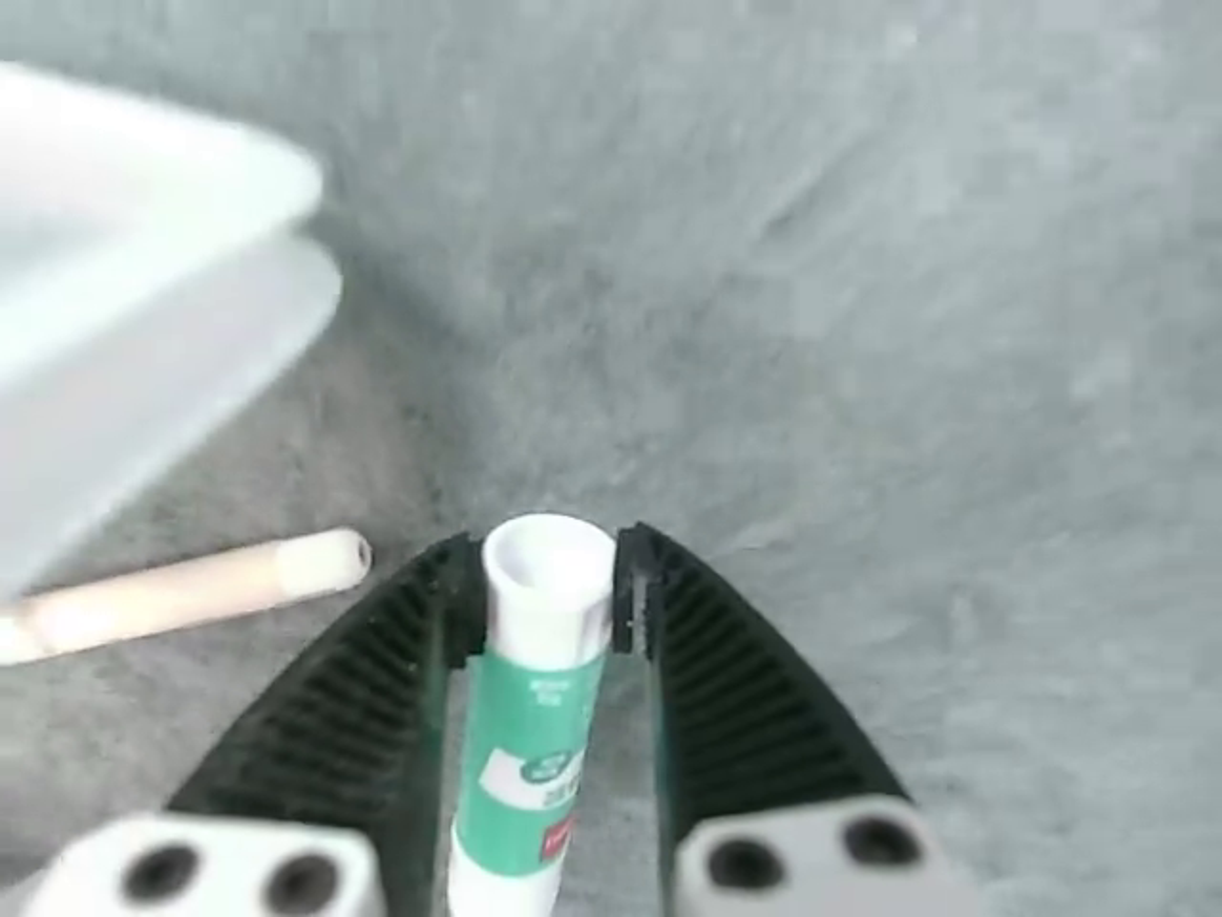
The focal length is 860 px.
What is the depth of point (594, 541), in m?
0.133
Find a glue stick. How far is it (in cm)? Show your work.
Location: (539, 736)
Endpoints: (465, 710), (590, 727)
Span in pixels = √((590 - 465)² + (727 - 710)²) = 126 px
Real span ≈ 2.0 cm
Depth = focal length · real span / span in pixels = 860 · 2.0 / 126 = 13.7 cm
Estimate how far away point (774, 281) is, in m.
0.148
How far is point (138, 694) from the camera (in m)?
0.177
